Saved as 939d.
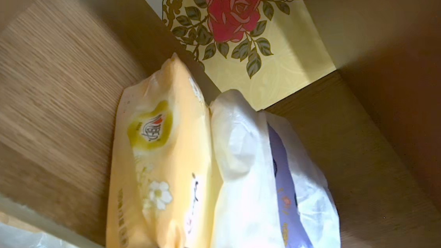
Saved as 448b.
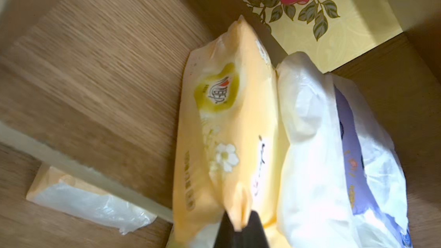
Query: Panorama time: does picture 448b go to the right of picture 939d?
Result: no
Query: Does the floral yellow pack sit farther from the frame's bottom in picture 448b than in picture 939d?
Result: yes
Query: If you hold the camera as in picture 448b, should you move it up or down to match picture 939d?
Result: up
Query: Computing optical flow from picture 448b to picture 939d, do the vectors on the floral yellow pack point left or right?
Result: left
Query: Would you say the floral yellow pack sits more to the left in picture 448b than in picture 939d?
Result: no
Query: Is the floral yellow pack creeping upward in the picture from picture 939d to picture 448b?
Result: yes
